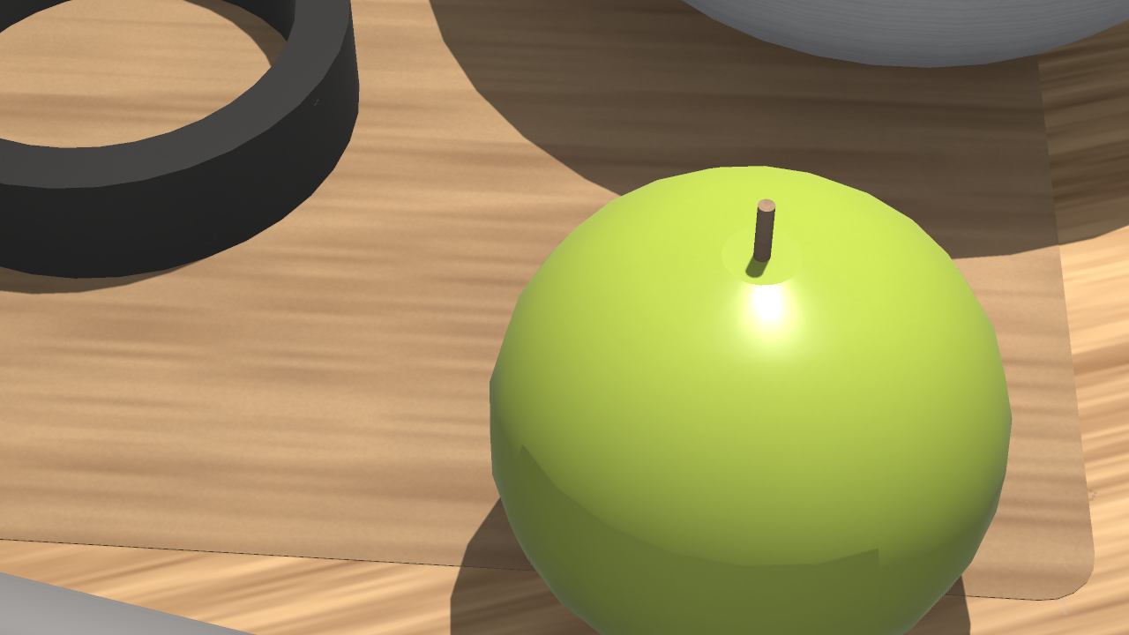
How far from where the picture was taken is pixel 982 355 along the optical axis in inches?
12.02

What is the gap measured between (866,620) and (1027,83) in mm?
170

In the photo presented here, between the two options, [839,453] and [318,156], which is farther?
[318,156]

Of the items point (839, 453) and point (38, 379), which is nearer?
point (839, 453)

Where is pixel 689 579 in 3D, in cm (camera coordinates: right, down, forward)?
(1.8, 3.7, 29.4)

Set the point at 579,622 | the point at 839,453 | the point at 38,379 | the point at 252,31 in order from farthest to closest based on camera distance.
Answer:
the point at 252,31 → the point at 38,379 → the point at 579,622 → the point at 839,453

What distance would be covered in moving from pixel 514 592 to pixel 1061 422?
10.4 centimetres

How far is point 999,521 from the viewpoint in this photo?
35.9 centimetres

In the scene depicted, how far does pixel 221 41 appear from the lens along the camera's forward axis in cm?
44.5

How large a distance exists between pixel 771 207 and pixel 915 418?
0.118 feet

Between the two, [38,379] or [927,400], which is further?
[38,379]

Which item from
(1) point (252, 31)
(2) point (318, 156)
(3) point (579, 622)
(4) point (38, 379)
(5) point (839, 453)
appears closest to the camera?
(5) point (839, 453)

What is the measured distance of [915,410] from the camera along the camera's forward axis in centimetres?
29.3

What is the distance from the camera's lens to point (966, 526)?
0.996ft

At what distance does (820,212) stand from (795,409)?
0.035 metres

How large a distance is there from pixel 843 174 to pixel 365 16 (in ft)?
0.362

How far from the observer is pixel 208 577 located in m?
0.352

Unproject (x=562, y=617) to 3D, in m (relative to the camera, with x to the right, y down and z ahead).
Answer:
(0.000, 0.050, 0.346)

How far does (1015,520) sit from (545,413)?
10.1 cm

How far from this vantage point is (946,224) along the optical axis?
16.02 inches

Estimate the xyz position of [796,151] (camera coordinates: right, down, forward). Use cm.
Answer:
(4.7, -3.4, 42.1)

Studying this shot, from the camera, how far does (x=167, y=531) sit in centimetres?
35.8

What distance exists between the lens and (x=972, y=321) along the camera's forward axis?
0.307 meters
